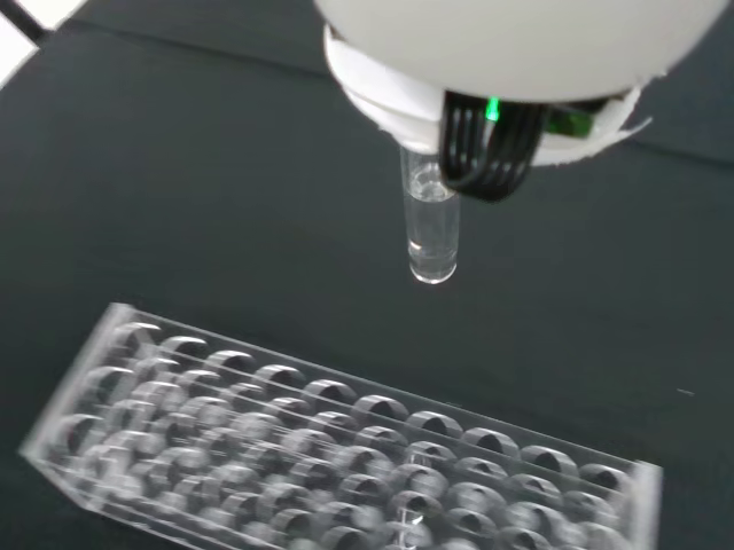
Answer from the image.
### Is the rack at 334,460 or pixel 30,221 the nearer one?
The rack at 334,460

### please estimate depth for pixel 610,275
About 43.5 centimetres

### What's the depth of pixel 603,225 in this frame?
About 45.8 centimetres

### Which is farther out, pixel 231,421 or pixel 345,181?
Pixel 345,181

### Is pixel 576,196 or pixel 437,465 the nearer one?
Pixel 437,465

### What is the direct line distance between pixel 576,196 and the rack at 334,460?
About 24.3 centimetres

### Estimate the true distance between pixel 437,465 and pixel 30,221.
About 30.5 centimetres

